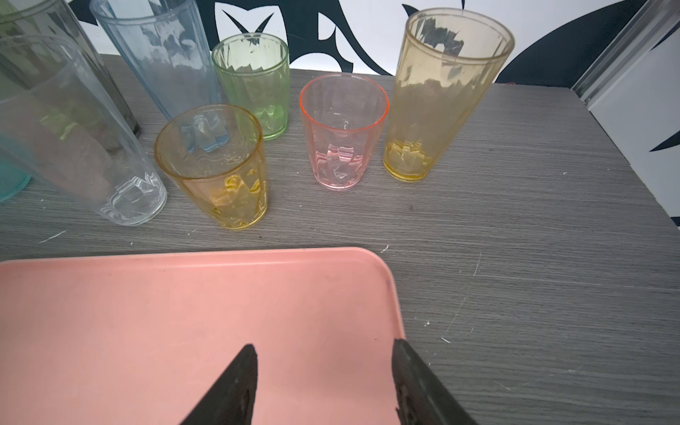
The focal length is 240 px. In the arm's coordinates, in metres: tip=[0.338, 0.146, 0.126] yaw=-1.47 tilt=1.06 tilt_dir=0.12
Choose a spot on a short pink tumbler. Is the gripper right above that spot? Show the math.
Short pink tumbler: pixel (334, 93)
Where the gripper would land: (328, 368)
Offset right in the image ≈ 0.010 m
Offset up in the image ≈ 0.234 m
Image right, in the arm's axes = (cos(yaw), sin(yaw)) = (cos(-1.47), sin(-1.47)) = (0.101, -0.995)
Image up, in the arm's axes = (-sin(yaw), cos(yaw)) = (0.995, 0.101)
Move = offset right · image right + offset up · image up = 0.010 · (0.101, -0.995) + 0.234 · (0.995, 0.101) = (0.234, 0.014) m
New position = tip + move = (0.338, 0.146) + (0.234, 0.014) = (0.572, 0.160) m
Length of the move = √(0.234² + 0.014²) = 0.234 m
Lined up (within 0.02 m)? 0.234 ≥ 0.02, so no
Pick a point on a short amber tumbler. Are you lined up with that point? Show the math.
Short amber tumbler: pixel (223, 127)
Where the gripper would land: (328, 368)
Offset right in the image ≈ -0.098 m
Offset up in the image ≈ 0.183 m
Image right, in the arm's axes = (cos(yaw), sin(yaw)) = (cos(-1.47), sin(-1.47)) = (0.101, -0.995)
Image up, in the arm's axes = (-sin(yaw), cos(yaw)) = (0.995, 0.101)
Move = offset right · image right + offset up · image up = -0.098 · (0.101, -0.995) + 0.183 · (0.995, 0.101) = (0.172, 0.116) m
New position = tip + move = (0.338, 0.146) + (0.172, 0.116) = (0.510, 0.262) m
Length of the move = √(0.172² + 0.116²) = 0.207 m
Lined up (within 0.02 m)? 0.207 ≥ 0.02, so no
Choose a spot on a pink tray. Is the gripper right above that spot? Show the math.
Pink tray: pixel (124, 332)
Where the gripper would land: (328, 368)
Offset right in the image ≈ -0.172 m
Offset up in the image ≈ 0.024 m
Image right, in the arm's axes = (cos(yaw), sin(yaw)) = (cos(-1.47), sin(-1.47)) = (0.101, -0.995)
Image up, in the arm's axes = (-sin(yaw), cos(yaw)) = (0.995, 0.101)
Move = offset right · image right + offset up · image up = -0.172 · (0.101, -0.995) + 0.024 · (0.995, 0.101) = (0.007, 0.174) m
New position = tip + move = (0.338, 0.146) + (0.007, 0.174) = (0.345, 0.320) m
Length of the move = √(0.007² + 0.174²) = 0.174 m
Lined up (within 0.02 m)? 0.174 ≥ 0.02, so no
